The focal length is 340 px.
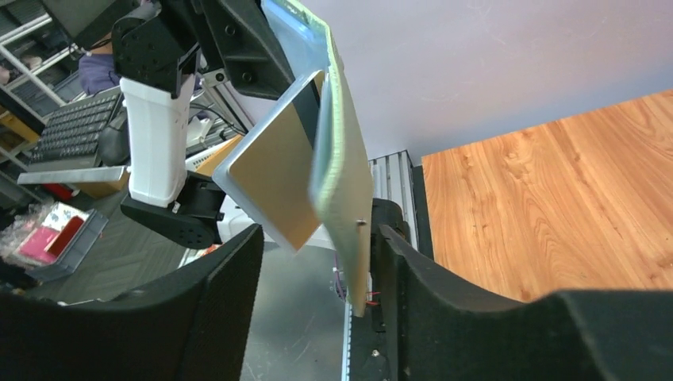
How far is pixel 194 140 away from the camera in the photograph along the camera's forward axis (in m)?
1.203

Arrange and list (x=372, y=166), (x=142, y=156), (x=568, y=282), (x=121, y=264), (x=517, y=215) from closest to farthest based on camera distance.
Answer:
(x=142, y=156) < (x=568, y=282) < (x=517, y=215) < (x=372, y=166) < (x=121, y=264)

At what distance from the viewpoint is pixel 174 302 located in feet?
0.224

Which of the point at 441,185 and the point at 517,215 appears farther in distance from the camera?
the point at 441,185

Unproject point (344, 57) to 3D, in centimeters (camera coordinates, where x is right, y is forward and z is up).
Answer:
(2.2, 63.8, 24.5)

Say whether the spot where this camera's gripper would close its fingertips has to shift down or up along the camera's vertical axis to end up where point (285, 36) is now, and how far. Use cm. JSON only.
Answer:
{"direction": "up", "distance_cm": 9.3}

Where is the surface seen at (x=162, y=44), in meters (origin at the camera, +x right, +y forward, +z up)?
(-0.147, 0.292, 0.125)

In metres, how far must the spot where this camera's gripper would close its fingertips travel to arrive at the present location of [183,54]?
0.239

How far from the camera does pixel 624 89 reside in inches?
24.42

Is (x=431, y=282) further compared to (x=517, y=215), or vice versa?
(x=517, y=215)

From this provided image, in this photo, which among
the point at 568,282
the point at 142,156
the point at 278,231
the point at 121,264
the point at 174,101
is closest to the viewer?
the point at 278,231

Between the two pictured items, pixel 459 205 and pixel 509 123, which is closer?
pixel 459 205

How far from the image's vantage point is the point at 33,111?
3.386 metres

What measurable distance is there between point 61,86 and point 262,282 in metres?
3.968

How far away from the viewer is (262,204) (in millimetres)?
126

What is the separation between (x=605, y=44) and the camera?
0.579 m

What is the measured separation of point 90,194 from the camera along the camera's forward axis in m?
3.813

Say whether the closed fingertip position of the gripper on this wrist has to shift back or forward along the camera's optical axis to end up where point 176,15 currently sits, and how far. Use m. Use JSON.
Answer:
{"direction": "forward", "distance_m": 0.136}

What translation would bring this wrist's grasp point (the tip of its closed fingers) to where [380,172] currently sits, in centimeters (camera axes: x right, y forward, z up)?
(11.1, 61.3, 5.5)

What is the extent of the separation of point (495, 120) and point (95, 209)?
3675 mm

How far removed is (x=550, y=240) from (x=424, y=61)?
369 millimetres

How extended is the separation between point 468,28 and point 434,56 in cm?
7.1

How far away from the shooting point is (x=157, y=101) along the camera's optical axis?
33.6cm

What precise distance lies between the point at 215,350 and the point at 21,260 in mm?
3676

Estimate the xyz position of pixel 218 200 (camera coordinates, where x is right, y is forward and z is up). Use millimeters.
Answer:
(-160, 477, -16)

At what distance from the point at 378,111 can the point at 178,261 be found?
79.99 inches

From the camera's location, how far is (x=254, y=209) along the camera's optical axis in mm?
126
